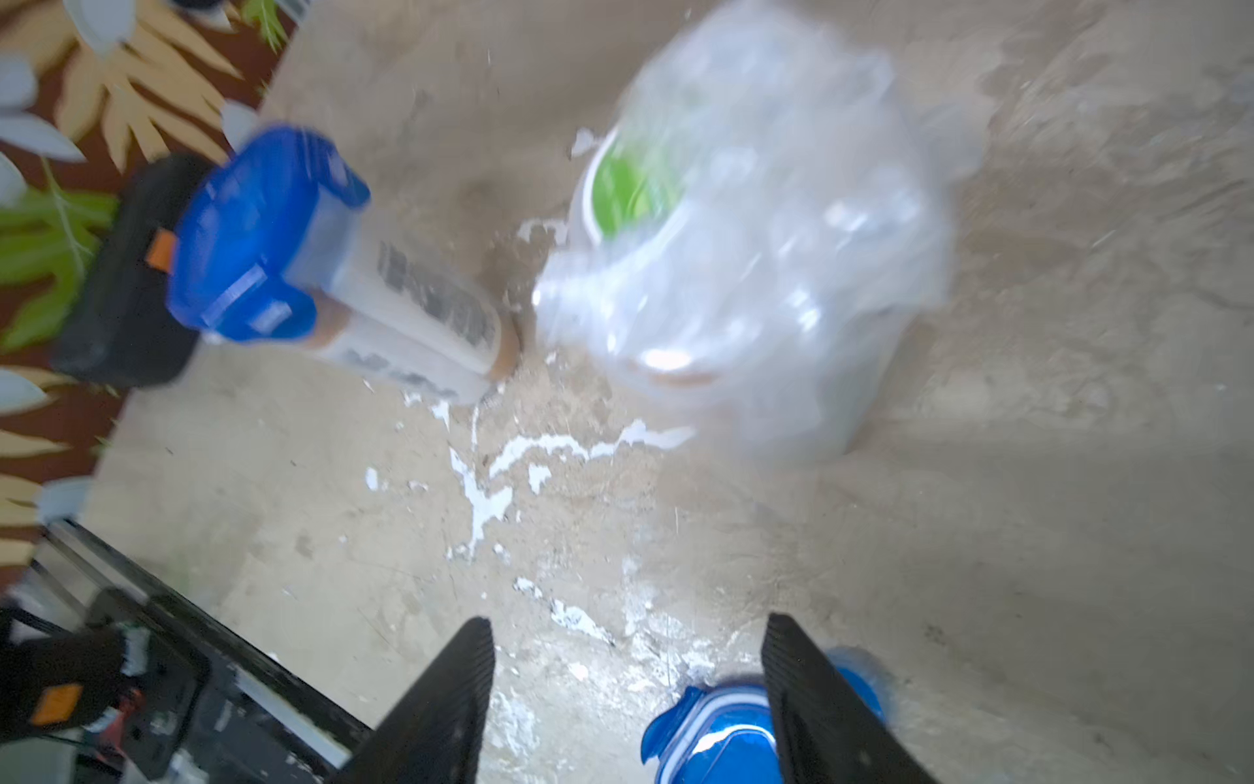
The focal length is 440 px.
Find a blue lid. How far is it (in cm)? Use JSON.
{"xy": [245, 219], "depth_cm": 17.3}
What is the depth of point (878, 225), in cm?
7.2
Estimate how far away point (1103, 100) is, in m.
0.195
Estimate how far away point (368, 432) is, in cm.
33.5
